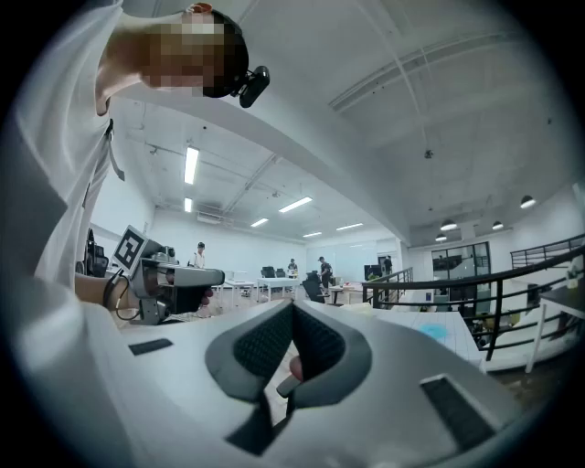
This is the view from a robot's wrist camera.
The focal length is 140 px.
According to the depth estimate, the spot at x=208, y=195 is 4.14 m from the camera.
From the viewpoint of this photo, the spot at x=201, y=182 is 3.44 m away.
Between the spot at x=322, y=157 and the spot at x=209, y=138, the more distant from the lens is the spot at x=209, y=138.
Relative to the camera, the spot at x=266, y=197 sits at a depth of 4.68 m.
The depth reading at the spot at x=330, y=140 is 1.40 m.
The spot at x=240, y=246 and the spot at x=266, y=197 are 2.38 m apart.
